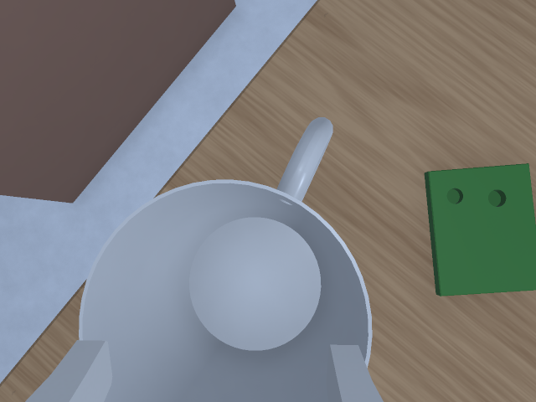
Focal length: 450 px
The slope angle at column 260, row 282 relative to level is 0°.
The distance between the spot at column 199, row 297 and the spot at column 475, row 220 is 16 centimetres.
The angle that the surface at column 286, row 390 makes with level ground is 86°.
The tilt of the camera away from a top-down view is 5°.
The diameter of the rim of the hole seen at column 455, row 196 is 1 centimetre.
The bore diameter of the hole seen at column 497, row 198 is 1 centimetre.
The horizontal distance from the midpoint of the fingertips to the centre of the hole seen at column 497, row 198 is 14 centimetres.
